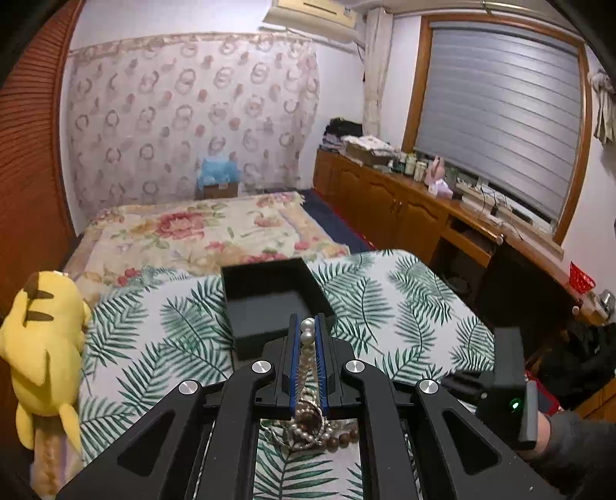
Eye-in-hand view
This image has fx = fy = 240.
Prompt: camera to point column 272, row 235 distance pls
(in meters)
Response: 1.099 m

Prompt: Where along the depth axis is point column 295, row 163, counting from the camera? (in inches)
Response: 85.1 in

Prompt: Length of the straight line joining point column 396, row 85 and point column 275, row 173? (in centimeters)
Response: 146.7 cm

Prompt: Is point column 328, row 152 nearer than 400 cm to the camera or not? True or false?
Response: True

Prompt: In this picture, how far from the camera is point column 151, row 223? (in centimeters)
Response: 103.3 cm

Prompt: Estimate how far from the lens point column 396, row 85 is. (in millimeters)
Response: 1626 mm

